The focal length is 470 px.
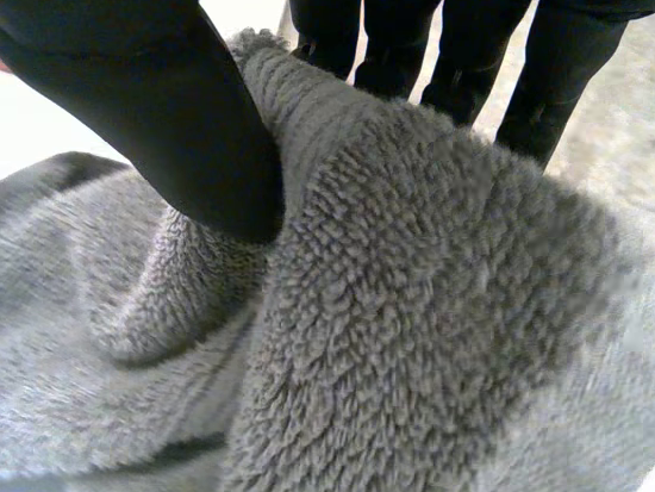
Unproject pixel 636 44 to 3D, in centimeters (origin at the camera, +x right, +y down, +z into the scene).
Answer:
(35.8, -23.3, 53.6)

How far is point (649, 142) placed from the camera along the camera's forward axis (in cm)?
54.3

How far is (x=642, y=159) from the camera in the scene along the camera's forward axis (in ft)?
1.807

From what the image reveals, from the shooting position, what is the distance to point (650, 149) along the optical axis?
1.783 feet

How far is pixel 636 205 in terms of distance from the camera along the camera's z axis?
0.563 m

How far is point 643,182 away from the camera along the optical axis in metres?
0.553

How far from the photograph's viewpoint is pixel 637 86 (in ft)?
1.779

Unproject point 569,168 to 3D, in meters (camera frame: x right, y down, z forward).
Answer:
(0.318, -0.101, 0.608)

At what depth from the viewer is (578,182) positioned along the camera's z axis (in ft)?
1.982

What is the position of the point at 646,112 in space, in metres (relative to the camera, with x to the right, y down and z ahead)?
(0.373, -0.156, 0.541)

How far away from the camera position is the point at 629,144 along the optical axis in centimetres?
55.8

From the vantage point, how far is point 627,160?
1.845ft
